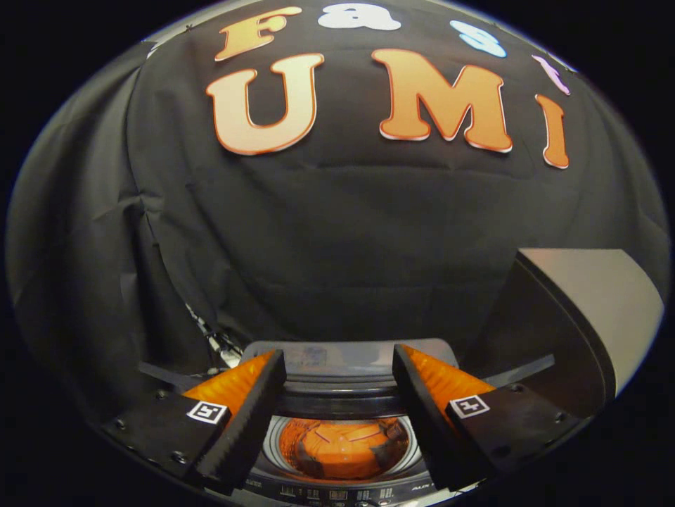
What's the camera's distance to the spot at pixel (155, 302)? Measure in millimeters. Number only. 678
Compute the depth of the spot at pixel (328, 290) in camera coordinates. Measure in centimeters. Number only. 80.7
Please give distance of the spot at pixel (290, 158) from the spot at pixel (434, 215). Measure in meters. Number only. 0.459
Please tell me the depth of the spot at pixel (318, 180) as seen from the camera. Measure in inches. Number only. 24.5
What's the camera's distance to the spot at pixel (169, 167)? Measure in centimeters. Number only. 60.8
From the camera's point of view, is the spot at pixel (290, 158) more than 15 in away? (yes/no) Yes
